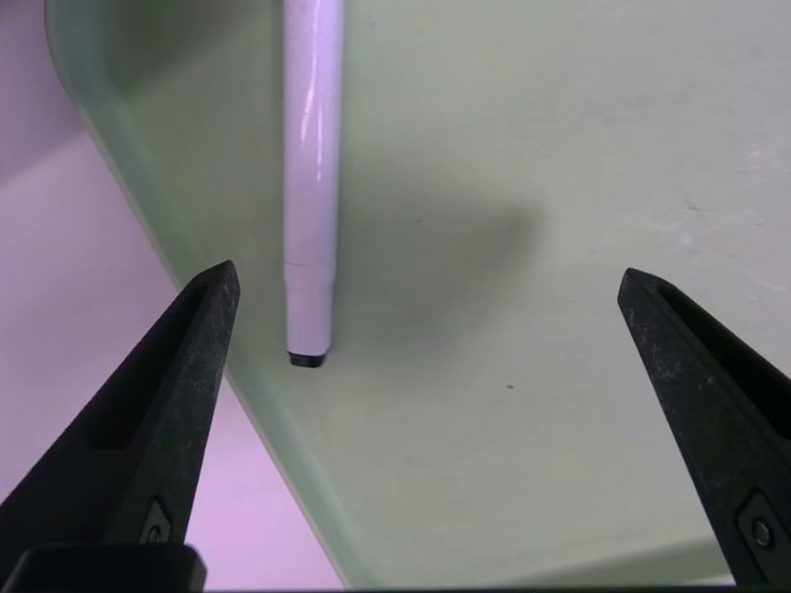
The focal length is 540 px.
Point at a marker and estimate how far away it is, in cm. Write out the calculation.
Location: (309, 166)
Endpoints: (283, 183), (337, 183)
Span in the image = 337 − 283 = 54 px
Actual span ≈ 1.6 cm
Distance = focal length × actual span / span in the image = 540 × 1.6 / 54 = 16.0 cm
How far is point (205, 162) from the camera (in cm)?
17.7
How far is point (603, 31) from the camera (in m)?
0.147
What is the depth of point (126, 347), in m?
0.206
